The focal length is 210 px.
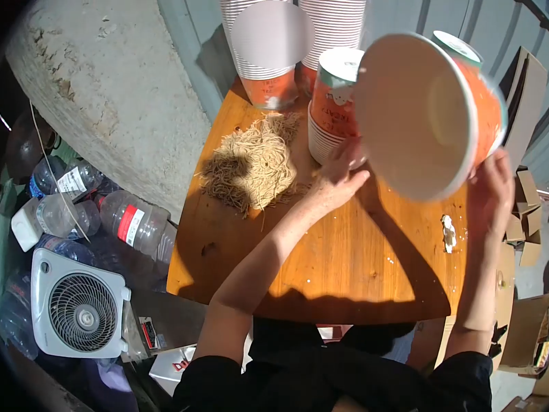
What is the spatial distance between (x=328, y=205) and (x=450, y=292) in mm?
387

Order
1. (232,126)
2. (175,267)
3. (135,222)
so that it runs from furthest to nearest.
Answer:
(135,222)
(232,126)
(175,267)

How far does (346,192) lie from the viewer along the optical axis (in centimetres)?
33.5

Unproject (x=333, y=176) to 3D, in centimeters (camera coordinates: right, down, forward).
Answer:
(9.8, -4.9, 34.0)

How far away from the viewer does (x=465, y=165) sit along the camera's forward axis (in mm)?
103

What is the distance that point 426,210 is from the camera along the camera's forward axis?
1.384 feet

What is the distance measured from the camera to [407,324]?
36.0 centimetres

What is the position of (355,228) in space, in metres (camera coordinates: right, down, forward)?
(0.179, 0.052, 0.445)

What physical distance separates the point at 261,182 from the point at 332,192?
20.3 cm

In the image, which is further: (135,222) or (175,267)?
(135,222)

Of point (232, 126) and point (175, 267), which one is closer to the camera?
point (175, 267)

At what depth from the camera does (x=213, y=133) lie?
598mm

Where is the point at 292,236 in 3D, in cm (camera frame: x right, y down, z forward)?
(2.9, 4.9, 33.8)

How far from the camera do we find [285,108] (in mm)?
598

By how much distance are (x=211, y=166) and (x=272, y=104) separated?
258 mm

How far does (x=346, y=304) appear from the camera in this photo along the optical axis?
38.2 centimetres

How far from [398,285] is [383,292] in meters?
0.037

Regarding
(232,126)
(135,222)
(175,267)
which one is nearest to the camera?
(175,267)

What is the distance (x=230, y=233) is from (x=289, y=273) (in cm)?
16.1

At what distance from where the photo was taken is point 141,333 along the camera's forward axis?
1.611ft

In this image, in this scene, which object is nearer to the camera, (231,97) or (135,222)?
(231,97)

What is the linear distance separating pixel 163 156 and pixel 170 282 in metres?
0.520

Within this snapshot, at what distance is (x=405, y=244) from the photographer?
1.381 ft
